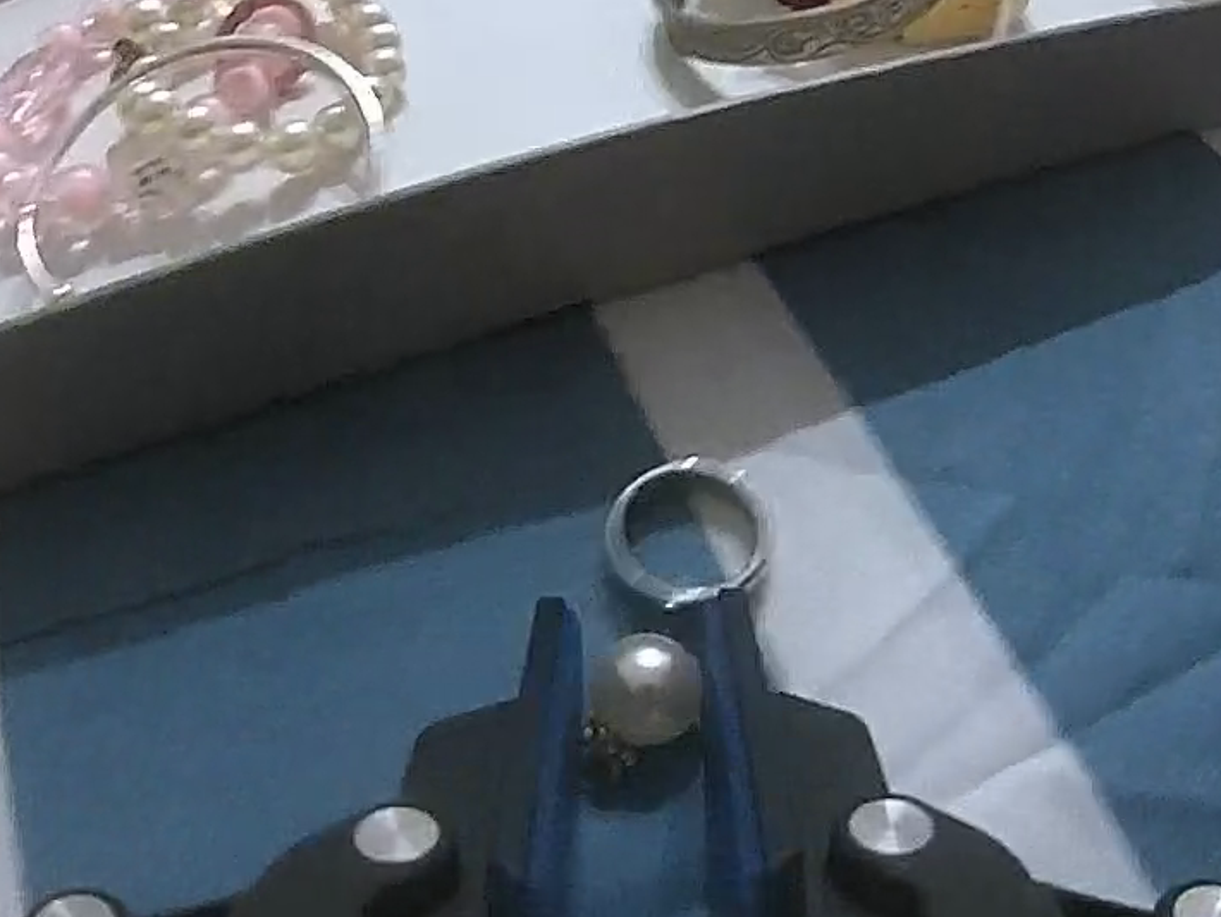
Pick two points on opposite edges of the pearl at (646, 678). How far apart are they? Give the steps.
Actual span ≈ 1.4 cm
Edge pixels: (646, 633), (646, 750)
Span in the image = 750 - 633 = 117 px
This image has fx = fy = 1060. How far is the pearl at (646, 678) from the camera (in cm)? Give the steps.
Depth = focal length × actual span / span in the image = 1060 × 1.4 / 117 = 12.7 cm
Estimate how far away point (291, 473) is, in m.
0.148
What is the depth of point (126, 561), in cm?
13.9
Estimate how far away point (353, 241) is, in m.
0.135
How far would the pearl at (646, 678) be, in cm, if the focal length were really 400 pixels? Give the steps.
Depth = focal length × actual span / span in the image = 400 × 1.4 / 117 = 4.8 cm
